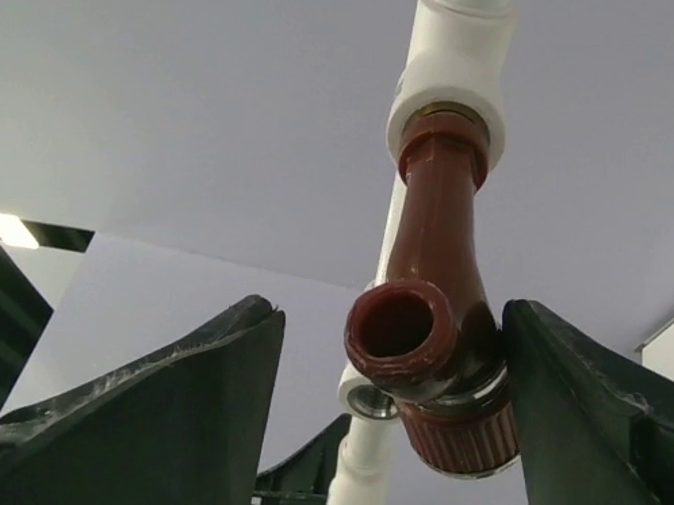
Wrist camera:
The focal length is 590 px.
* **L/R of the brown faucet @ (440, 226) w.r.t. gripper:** right
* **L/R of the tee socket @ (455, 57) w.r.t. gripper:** right
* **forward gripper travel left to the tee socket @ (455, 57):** 3.2in
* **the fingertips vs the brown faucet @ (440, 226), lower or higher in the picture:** lower
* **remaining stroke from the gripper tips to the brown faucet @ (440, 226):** 0.3in
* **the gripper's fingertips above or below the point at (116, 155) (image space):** below
